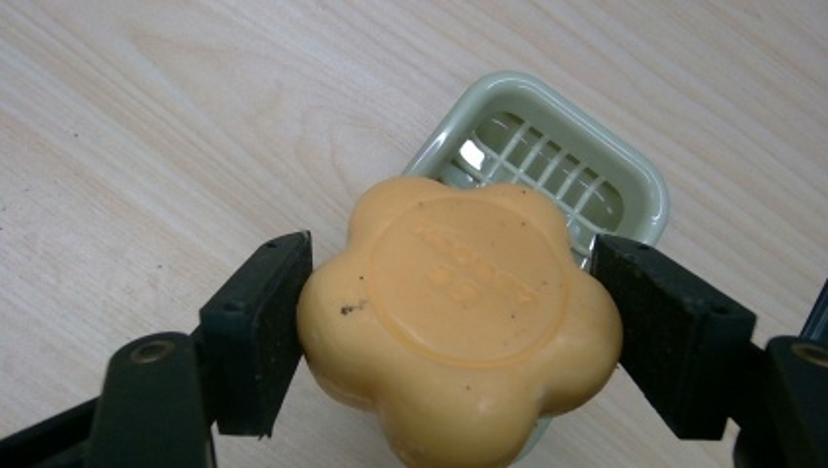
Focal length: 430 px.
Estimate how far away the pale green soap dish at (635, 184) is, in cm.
15.6
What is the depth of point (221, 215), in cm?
16.5
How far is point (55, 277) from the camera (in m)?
0.155
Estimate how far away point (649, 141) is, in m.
0.189
